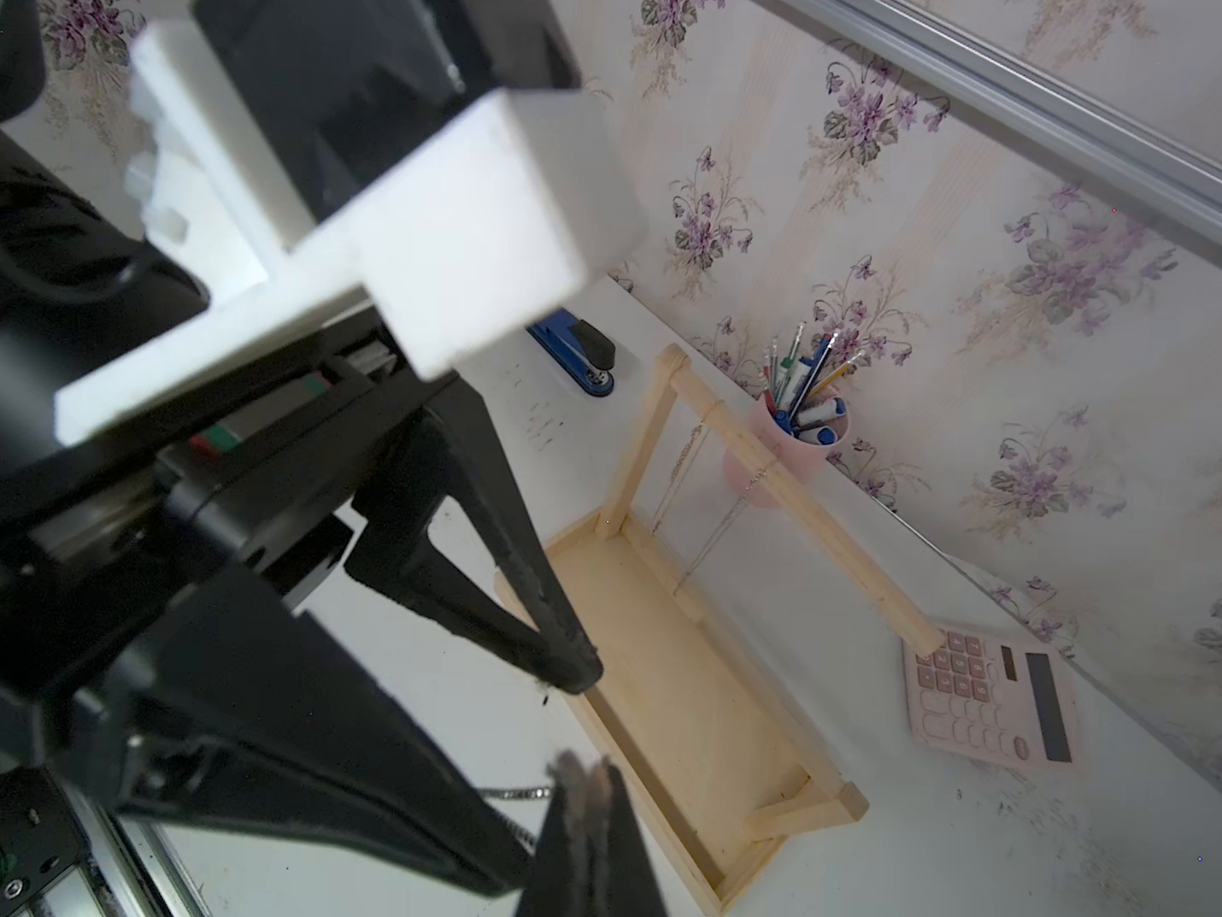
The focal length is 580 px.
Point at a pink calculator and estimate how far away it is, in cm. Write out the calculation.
Location: (987, 691)
Edges: (987, 759), (1002, 634)
Span in pixels = sqrt((1002 - 987)**2 + (759 - 634)**2) = 126 px
True span ~ 12.4 cm
Depth = focal length * true span / span in pixels = 580 * 12.4 / 126 = 57.1 cm
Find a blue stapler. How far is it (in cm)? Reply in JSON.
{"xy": [588, 360], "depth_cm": 67.3}
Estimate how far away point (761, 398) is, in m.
0.579
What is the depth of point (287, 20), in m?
0.067
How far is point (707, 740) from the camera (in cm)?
51.1
